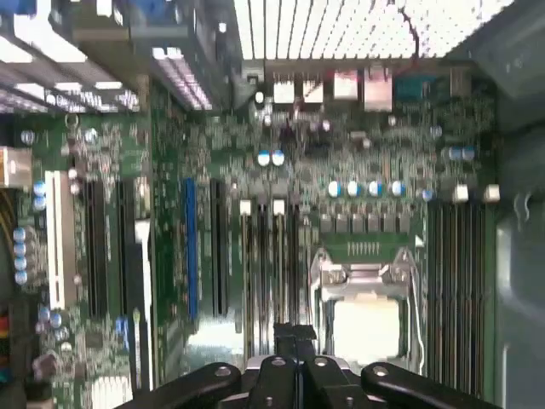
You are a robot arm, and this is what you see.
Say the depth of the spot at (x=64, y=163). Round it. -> From where the picture was taken, the spot at (x=64, y=163) is about 22 centimetres away.
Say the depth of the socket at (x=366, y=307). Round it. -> Seen from the camera, the socket at (x=366, y=307) lies at a depth of 22 centimetres.
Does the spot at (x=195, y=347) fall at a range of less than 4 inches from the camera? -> No.
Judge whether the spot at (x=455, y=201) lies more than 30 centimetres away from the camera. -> No.
